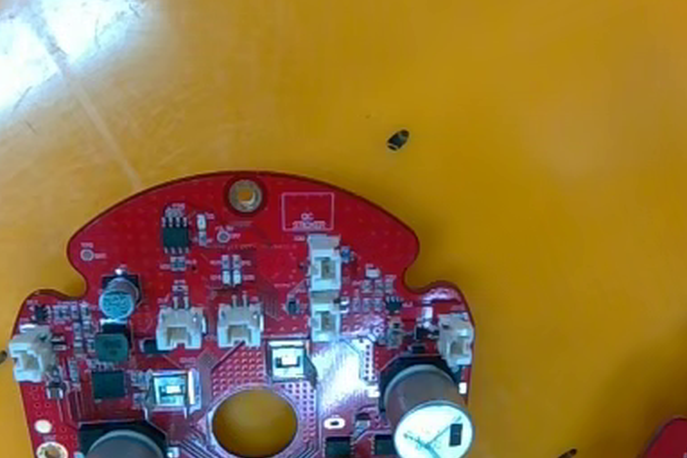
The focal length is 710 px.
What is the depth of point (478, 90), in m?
0.14
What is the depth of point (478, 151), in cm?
14.8
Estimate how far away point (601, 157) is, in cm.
15.2
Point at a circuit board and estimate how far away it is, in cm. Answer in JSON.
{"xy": [318, 300], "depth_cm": 13.7}
